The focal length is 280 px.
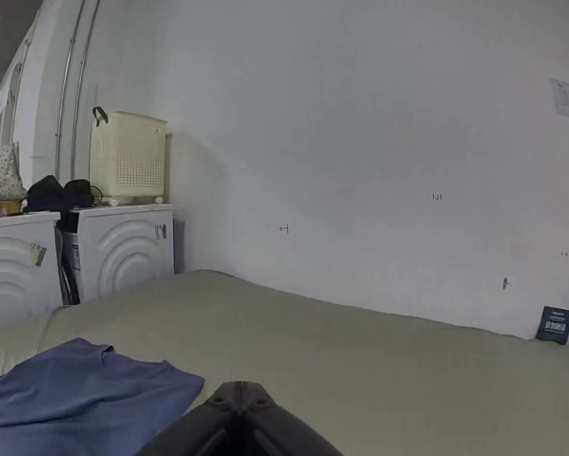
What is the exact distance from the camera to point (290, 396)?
0.480m

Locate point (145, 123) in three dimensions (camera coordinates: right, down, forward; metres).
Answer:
(-0.724, -0.589, 1.318)

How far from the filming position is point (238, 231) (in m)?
1.380

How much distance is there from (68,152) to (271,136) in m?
1.421

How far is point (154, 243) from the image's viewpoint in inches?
50.26

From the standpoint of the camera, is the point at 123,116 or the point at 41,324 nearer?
the point at 41,324

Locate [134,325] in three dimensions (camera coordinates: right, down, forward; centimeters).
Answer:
(-43.6, 28.1, 69.6)

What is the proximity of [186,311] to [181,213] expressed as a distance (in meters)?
0.834

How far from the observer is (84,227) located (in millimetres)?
912

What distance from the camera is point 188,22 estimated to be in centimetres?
145.0

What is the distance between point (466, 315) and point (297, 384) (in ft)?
2.670

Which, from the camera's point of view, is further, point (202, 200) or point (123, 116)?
point (202, 200)

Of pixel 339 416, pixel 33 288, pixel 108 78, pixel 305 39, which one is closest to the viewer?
pixel 339 416

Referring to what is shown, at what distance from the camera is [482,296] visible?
0.907 metres

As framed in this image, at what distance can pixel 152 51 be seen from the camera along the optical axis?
5.227 feet

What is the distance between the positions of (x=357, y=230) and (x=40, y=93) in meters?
2.086

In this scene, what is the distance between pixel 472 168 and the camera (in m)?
0.917

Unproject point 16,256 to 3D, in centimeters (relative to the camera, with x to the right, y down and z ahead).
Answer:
(-91.4, 6.6, 64.7)

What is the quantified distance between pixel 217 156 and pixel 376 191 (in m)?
0.816

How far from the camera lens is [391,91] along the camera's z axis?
1.032 meters

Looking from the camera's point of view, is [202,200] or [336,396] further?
[202,200]

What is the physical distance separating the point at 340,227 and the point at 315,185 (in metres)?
0.209

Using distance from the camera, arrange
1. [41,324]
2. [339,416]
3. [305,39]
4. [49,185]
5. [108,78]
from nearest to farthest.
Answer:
1. [339,416]
2. [41,324]
3. [49,185]
4. [305,39]
5. [108,78]
